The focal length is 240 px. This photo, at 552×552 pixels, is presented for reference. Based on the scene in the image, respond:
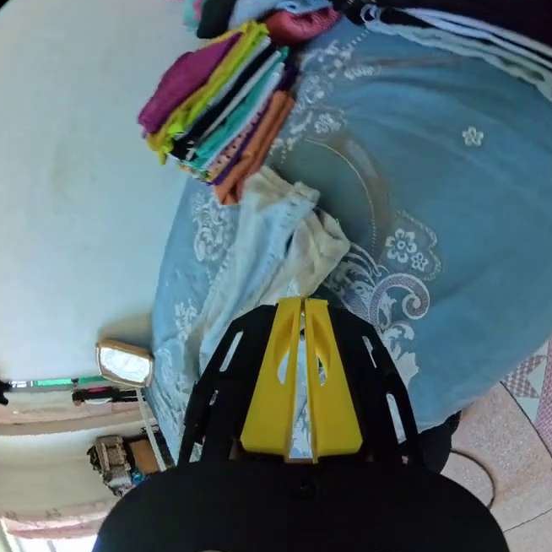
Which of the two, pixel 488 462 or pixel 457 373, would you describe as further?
pixel 488 462

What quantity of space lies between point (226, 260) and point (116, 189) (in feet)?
2.751

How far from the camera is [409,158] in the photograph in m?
0.348

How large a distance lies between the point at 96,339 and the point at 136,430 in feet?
7.574

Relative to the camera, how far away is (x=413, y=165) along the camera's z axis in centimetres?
34.4

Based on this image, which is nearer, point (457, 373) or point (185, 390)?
point (457, 373)

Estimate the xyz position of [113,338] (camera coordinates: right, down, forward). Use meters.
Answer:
(-1.325, 0.452, 1.636)

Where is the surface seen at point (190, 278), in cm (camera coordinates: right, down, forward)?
(-40.1, 0.4, 107.8)

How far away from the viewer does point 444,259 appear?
0.300m

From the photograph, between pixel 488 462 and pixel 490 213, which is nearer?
pixel 490 213

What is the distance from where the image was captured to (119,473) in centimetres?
217.9

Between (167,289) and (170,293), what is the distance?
0.066 metres

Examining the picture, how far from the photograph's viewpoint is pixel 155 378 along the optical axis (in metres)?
1.712

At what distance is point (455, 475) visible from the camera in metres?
0.675

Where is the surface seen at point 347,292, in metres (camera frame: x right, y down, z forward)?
(0.135, 0.030, 0.437)

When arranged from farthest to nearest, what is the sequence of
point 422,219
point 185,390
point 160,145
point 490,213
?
point 185,390, point 160,145, point 422,219, point 490,213

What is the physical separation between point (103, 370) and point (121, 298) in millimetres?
828

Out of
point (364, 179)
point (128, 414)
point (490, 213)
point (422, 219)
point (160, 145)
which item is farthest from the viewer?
point (128, 414)

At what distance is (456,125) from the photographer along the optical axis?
0.913ft

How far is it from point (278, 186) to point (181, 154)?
1.011 ft

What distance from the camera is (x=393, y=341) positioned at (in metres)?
0.352

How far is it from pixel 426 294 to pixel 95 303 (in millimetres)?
1832

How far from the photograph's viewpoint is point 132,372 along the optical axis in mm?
1771
